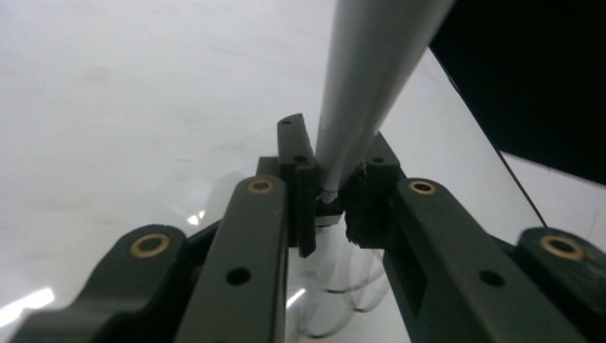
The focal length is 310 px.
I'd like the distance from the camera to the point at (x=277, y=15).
0.159 m

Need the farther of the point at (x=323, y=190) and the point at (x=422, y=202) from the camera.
the point at (x=323, y=190)

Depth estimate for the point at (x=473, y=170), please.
0.197 m

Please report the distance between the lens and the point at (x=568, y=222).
0.293 m

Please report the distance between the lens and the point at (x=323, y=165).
0.081 m

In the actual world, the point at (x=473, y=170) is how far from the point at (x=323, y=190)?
0.145 m

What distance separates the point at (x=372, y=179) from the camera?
0.085 m

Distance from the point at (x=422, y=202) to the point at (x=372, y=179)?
0.015 m

